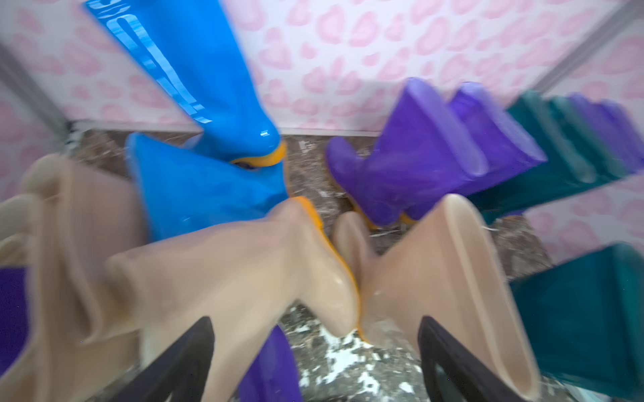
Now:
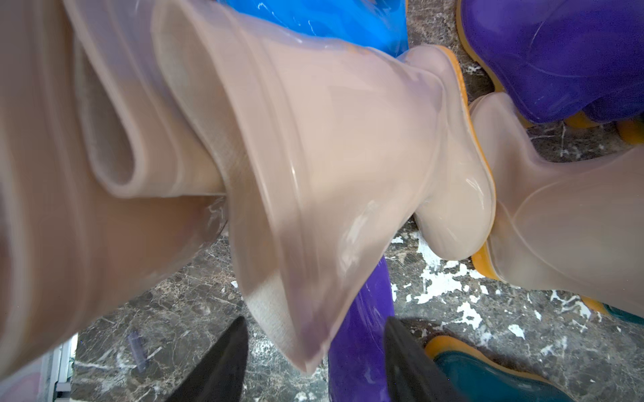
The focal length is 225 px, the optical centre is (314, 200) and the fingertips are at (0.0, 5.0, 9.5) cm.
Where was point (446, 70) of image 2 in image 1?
[299, 213]
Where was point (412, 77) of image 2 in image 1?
[272, 228]
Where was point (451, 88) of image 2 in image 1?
[304, 224]
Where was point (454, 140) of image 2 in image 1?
[313, 253]
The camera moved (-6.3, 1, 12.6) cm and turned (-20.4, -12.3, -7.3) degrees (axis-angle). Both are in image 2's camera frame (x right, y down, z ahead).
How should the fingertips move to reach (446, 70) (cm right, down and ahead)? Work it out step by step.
Match in image 1: (299, 213)
Lens distortion: small
Without the rotation = (299, 213) rotated by (20.4, 12.3, 7.3) degrees = (352, 132)
Shift in x = 352 - 446 = -94 px
Pixels from centre = 352 - 314 = 38 px
Depth = (focal length · move right - pixels from centre · move ahead) / shift = (225 · (-6.3) - 38 · 12.6) / (-94) = (-1417.5 - 478.8) / (-94) = -1896.3 / (-94) = 20.2 cm
Right of the camera ≈ 11.9 cm
Down from the camera ≈ -11.0 cm
From the fingertips = (right, down, depth) - fingertips = (11.9, -11.0, 20.2) - (0.0, 5.0, 9.5) = (11.9, -16.0, 10.7) cm
Would closing now pinch that exact spot? no
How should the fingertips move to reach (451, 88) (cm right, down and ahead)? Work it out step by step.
Match in image 1: (304, 224)
Lens distortion: small
Without the rotation = (304, 224) rotated by (20.4, 12.3, 7.3) degrees = (356, 144)
Shift in x = 356 - 451 = -95 px
Pixels from centre = 356 - 314 = 42 px
Depth = (focal length · move right - pixels from centre · move ahead) / shift = (225 · (-6.3) - 42 · 12.6) / (-95) = (-1417.5 - 529.2) / (-95) = -1946.7 / (-95) = 20.5 cm
Right of the camera ≈ 12.5 cm
Down from the camera ≈ -9.6 cm
From the fingertips = (right, down, depth) - fingertips = (12.5, -9.6, 20.5) - (0.0, 5.0, 9.5) = (12.5, -14.6, 11.0) cm
Would closing now pinch that exact spot? no
